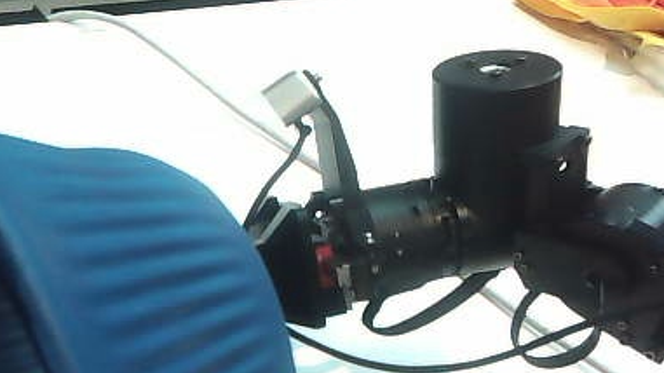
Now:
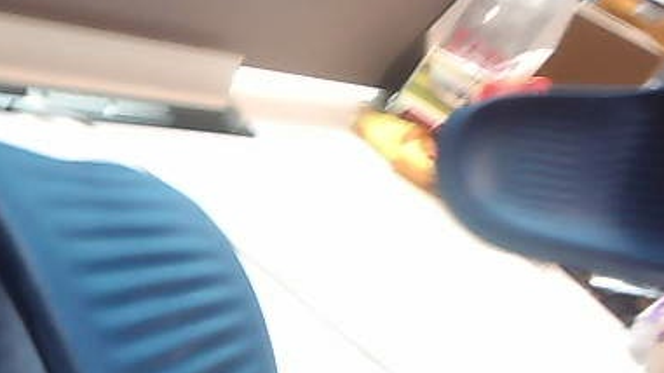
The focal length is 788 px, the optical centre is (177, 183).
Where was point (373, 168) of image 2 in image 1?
[491, 5]
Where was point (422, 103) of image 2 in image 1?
out of view
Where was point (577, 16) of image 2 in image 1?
out of view
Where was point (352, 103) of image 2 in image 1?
out of view
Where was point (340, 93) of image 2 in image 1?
out of view
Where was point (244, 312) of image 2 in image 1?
moved
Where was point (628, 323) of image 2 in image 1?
out of view
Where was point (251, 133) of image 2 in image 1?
out of view
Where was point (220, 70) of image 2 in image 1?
out of view
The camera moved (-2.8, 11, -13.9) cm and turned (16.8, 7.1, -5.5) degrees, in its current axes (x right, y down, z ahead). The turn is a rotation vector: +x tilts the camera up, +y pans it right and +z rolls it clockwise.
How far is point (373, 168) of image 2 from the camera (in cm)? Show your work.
Match in image 1: (491, 5)
Lens distortion: small
With the camera's turn undone = (491, 5) rotated by (-16.8, -7.1, 5.5) degrees = (382, 266)
Parallax in y = 266 - 168 = 98 px
Pixels from centre = 266 - 183 = 83 px
Depth = (focal length * move down - pixels from centre * move ahead) / parallax = (788 * 11 - 83 * (-13.9)) / 98 = (8668 - (-1153.7)) / 98 = 9821.7 / 98 = 100.2 cm
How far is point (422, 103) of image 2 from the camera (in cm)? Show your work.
Match in image 1: out of view, so can't triangulate
Depth by eye: about 104.4 cm
